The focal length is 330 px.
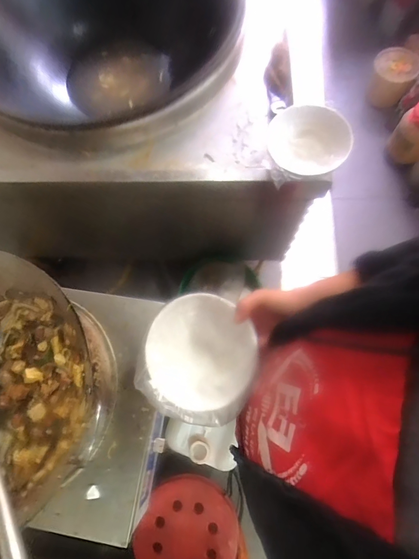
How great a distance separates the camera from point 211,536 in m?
0.99

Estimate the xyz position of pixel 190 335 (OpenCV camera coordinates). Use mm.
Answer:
(-30, 88, 513)

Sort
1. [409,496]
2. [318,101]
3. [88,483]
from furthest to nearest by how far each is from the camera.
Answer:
[318,101] > [88,483] > [409,496]

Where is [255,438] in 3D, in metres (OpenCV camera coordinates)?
(0.055, 0.190, 0.394)

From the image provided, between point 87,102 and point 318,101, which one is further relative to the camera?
point 318,101

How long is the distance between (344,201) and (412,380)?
4.921 ft

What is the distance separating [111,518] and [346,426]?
0.62 meters

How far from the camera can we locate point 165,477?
3.611 ft

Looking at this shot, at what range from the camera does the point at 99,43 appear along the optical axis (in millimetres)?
1367

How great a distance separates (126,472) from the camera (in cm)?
67.4

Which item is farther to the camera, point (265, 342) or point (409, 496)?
point (265, 342)

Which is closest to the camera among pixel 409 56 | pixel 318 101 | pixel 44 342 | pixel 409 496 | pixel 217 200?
pixel 409 496

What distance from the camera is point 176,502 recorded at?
3.312 ft

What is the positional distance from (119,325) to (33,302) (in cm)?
20.1

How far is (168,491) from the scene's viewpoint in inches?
40.18

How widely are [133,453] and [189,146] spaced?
2.385 feet

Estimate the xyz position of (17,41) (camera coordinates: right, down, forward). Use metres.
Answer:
(-0.576, -0.715, 0.989)

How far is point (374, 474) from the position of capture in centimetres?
21.9

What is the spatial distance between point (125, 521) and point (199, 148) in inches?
33.02

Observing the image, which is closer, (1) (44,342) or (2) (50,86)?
(1) (44,342)

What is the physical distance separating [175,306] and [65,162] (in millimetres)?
561

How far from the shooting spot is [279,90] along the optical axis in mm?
894

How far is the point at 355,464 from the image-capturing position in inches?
9.22
